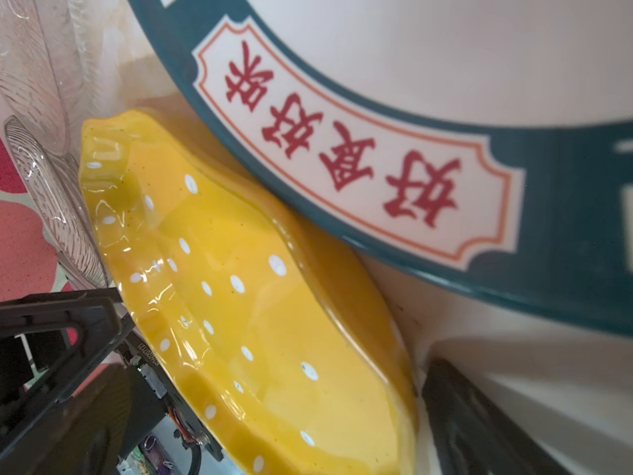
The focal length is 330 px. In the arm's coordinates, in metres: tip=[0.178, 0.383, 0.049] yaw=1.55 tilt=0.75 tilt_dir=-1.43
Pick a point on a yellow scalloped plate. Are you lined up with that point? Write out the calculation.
Yellow scalloped plate: at (255, 303)
Where the gripper would land if lowered straight down: (318, 326)
Offset right in the image: about -0.028 m
Offset up in the image: about -0.012 m, after correcting for the viewing angle (in raw pixels, the point is above the landing spot)
Image right, in the arm's axes = (cos(yaw), sin(yaw)) = (cos(1.55), sin(1.55)) = (0.021, 1.000)
Image up, in the arm's axes = (-sin(yaw), cos(yaw)) = (-1.000, 0.021)
Move = offset right * image right + offset up * image up = -0.028 * (0.021, 1.000) + (-0.012) * (-1.000, 0.021) = (0.011, -0.028) m
Goal = tip + move = (0.178, 0.383) + (0.011, -0.028) = (0.189, 0.355) m
Length of the move = sqrt(0.011^2 + (-0.028)^2) = 0.030 m
Lined up (within 0.02 m)? 0.030 >= 0.02, so no
